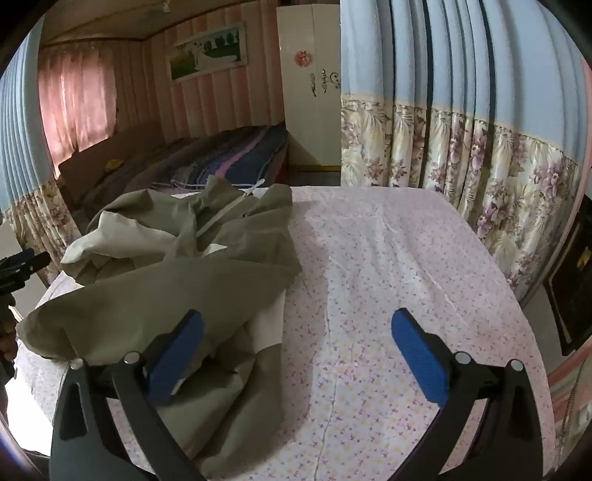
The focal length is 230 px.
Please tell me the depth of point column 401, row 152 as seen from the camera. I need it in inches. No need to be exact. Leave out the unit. 20
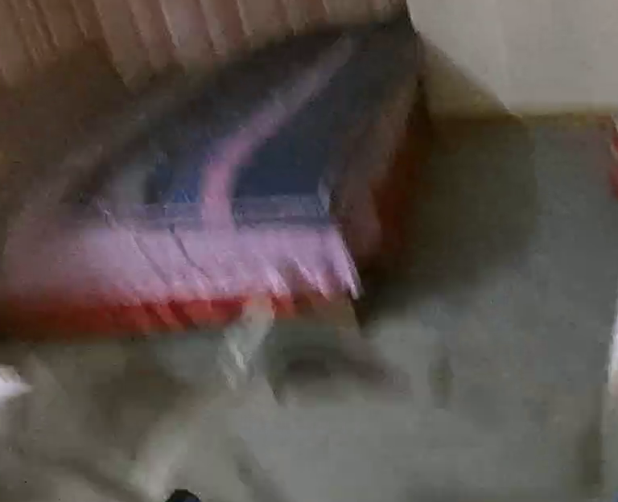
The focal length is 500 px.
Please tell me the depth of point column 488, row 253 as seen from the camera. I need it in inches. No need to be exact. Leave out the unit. 57
